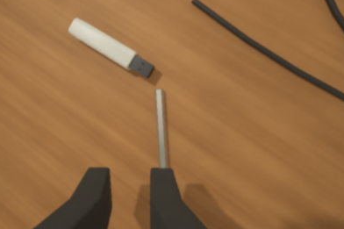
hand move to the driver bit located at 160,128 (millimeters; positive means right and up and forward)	(14, 14, 32)
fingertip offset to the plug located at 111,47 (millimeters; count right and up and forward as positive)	(-14, 56, 45)
